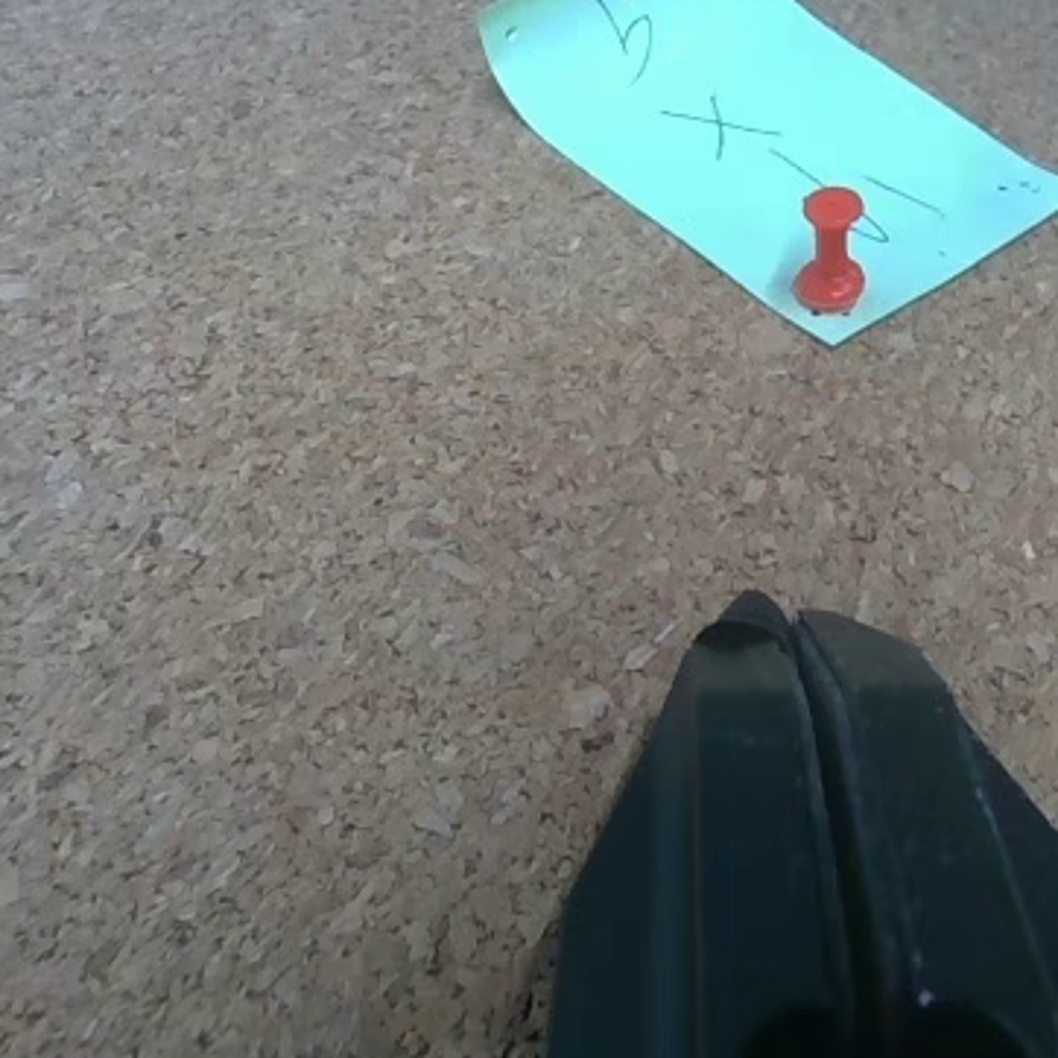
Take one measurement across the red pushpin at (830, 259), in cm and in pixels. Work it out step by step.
Real span ≈ 1.5 cm
Endpoints: (830, 185), (830, 314)
Span in pixels = 314 - 185 = 129 px
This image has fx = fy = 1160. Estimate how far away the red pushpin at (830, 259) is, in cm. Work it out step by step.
Depth = focal length · real span / span in pixels = 1160 · 1.5 / 129 = 13.5 cm
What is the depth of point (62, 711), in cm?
9.9
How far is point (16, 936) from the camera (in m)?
0.087
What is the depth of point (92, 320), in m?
0.129
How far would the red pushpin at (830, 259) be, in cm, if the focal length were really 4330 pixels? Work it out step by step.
Depth = focal length · real span / span in pixels = 4330 · 1.5 / 129 = 50.3 cm
